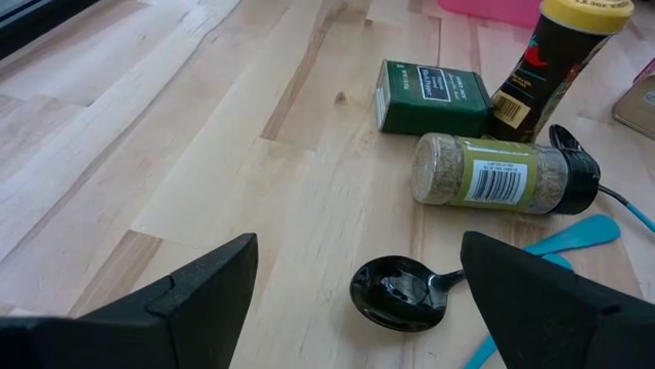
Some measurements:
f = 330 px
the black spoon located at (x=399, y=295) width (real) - 1.5in
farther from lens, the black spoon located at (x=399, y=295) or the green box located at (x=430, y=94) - the green box
